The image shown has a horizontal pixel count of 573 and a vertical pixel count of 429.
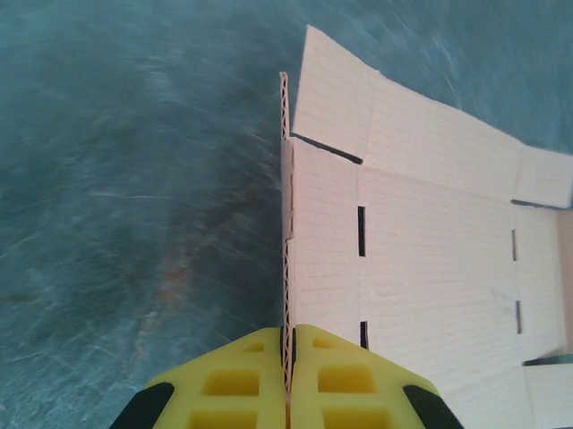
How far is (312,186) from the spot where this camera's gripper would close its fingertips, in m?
0.058

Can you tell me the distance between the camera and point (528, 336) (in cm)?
21.8

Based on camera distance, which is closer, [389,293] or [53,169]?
[53,169]

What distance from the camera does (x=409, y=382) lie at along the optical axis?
0.208 feet

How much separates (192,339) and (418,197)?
12.0 centimetres

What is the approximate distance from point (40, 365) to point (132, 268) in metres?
0.042

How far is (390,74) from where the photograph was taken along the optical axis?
19.7 cm

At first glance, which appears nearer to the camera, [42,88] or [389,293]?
[42,88]

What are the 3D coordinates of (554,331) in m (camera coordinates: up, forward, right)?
(-0.079, 0.236, 0.185)

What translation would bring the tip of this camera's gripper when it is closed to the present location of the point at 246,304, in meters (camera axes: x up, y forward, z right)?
(-0.003, 0.054, -0.016)

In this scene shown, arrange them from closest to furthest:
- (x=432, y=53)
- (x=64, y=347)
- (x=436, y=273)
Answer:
(x=64, y=347)
(x=436, y=273)
(x=432, y=53)

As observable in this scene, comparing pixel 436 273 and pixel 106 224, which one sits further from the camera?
pixel 436 273

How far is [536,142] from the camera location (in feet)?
0.822

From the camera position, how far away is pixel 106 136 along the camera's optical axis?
0.432 feet

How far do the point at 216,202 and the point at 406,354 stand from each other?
0.352 feet

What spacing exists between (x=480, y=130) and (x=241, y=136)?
0.439 ft

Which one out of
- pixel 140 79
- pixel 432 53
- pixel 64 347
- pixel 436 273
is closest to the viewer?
pixel 64 347

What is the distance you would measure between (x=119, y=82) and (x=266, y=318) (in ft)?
0.368

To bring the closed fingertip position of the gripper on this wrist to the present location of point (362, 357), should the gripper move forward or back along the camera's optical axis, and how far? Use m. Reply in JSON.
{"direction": "back", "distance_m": 0.021}

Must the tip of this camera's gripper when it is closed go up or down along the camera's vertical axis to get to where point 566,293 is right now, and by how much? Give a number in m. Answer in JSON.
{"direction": "down", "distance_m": 0.021}

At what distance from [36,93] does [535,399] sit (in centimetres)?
30.0

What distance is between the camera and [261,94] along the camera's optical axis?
16.1 centimetres

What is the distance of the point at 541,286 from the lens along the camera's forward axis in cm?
23.2

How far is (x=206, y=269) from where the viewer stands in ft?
0.467

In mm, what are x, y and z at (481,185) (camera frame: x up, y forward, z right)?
(17, 200, 114)

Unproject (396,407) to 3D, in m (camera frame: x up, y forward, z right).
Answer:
(-0.031, 0.057, 0.019)

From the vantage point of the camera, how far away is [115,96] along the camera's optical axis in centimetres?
13.5
